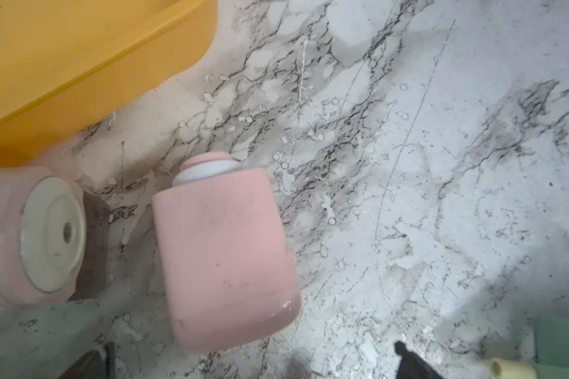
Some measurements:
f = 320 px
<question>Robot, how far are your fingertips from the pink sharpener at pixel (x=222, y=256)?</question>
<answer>roughly 38 mm</answer>
